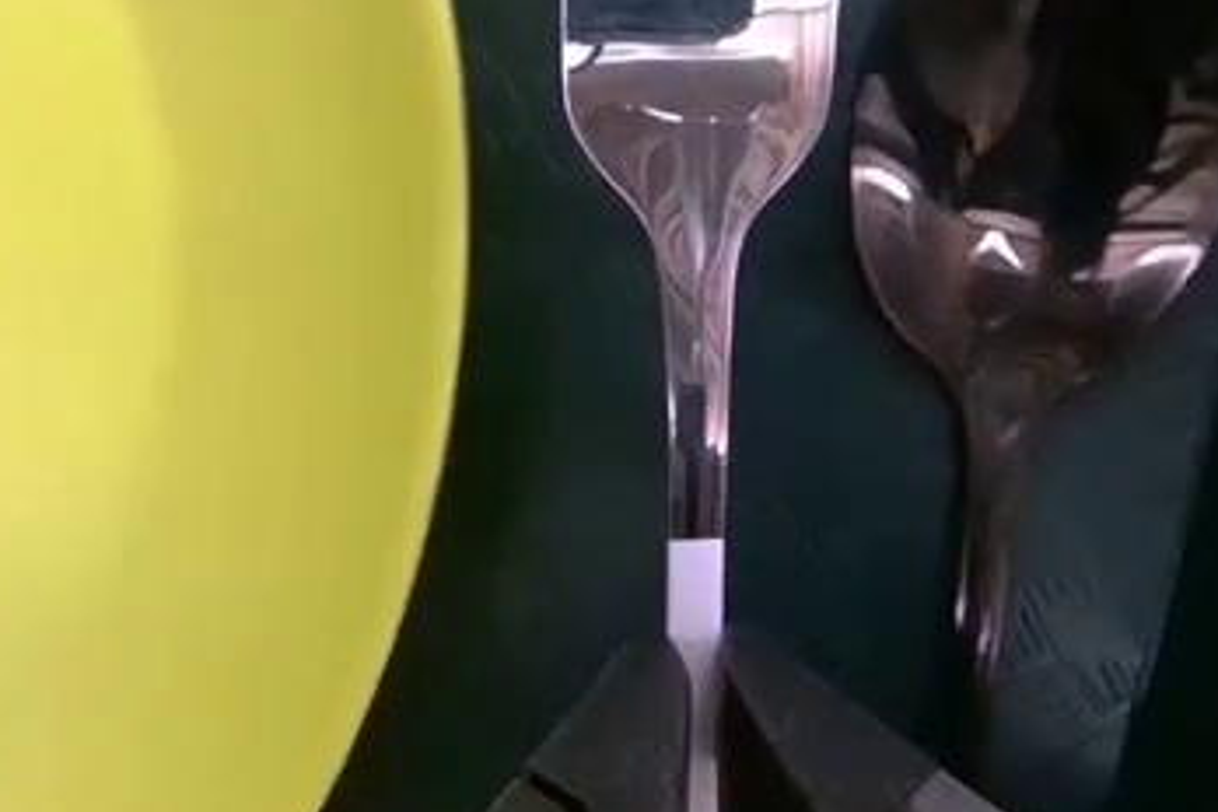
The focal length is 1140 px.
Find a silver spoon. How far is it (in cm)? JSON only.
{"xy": [1048, 145], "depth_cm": 11.8}
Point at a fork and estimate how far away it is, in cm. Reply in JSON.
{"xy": [698, 19], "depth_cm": 9.9}
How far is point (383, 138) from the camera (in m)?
0.115
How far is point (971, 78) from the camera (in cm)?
11.9
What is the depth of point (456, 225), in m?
0.108
